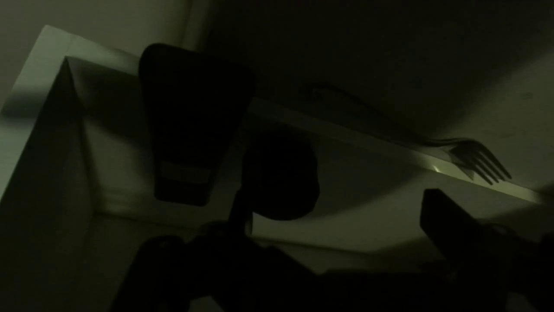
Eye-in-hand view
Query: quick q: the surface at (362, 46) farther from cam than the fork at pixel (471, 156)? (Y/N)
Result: N
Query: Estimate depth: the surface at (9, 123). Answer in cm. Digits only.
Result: 13.7
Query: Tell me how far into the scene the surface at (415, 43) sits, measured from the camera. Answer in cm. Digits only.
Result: 15.2
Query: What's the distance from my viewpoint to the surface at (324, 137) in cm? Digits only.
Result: 21.4
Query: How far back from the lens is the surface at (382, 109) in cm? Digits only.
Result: 20.2
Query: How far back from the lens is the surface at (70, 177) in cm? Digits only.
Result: 24.3
